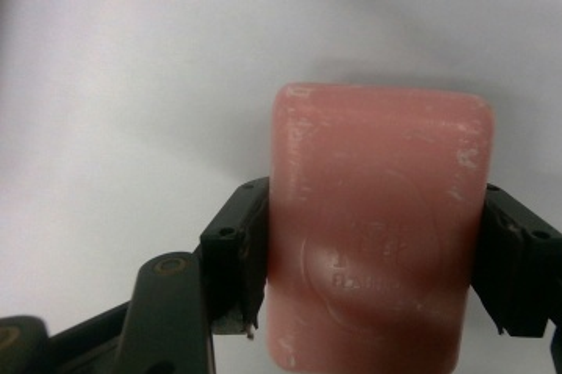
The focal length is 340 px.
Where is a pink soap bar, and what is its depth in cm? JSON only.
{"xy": [381, 149], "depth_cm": 6.6}
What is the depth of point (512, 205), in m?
0.078
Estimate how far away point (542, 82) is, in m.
0.106
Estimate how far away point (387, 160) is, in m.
0.066
